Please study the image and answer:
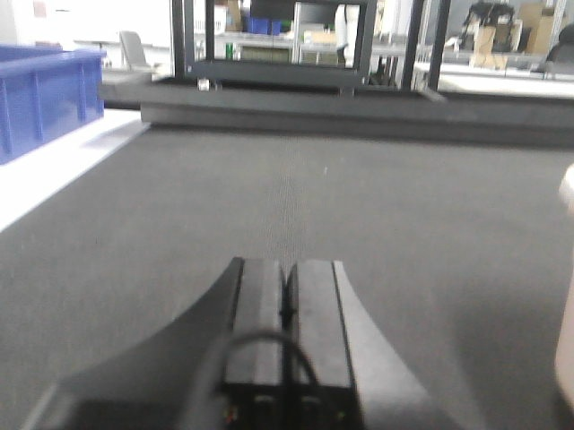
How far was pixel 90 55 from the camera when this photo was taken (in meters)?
0.891

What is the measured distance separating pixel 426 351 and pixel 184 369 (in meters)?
0.307

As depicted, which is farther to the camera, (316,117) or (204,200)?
(316,117)

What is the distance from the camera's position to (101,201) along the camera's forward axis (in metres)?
0.582

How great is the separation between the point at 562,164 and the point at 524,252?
42.9 centimetres

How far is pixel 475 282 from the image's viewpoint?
43.1 cm

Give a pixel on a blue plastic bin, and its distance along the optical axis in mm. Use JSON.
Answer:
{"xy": [44, 93], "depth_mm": 810}

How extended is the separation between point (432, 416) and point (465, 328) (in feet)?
1.105

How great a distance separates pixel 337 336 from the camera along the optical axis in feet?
0.284

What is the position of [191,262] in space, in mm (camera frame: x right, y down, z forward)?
(-84, 68, 434)

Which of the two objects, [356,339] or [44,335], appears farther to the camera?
[44,335]

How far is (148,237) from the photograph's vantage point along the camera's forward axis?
48.2cm

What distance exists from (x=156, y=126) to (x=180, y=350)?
954 millimetres

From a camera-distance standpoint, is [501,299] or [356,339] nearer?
[356,339]

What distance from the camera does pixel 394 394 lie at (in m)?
0.070

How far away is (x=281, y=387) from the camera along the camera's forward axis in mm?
74

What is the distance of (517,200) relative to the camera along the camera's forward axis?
64.5 cm

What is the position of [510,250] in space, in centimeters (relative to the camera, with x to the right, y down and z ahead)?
(26.2, 6.3, 49.7)
